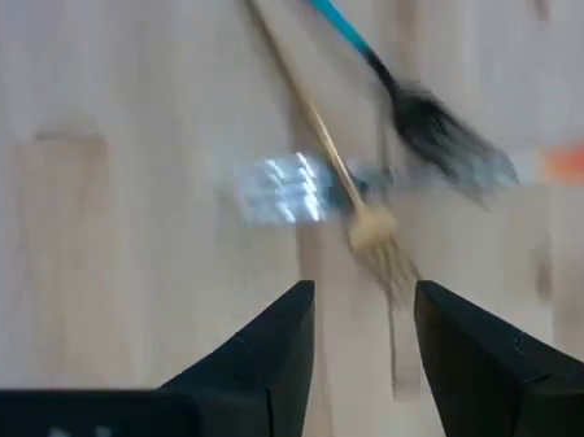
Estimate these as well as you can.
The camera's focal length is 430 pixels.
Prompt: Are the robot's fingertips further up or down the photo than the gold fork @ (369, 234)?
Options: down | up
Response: down

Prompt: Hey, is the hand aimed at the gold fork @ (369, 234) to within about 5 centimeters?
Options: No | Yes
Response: Yes

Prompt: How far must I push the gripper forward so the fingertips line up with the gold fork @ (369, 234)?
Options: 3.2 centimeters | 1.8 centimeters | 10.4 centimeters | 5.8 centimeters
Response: 10.4 centimeters

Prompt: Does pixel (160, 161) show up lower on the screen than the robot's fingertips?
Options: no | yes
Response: no

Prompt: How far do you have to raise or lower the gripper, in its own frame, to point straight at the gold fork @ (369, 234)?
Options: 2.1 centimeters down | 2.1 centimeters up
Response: 2.1 centimeters down

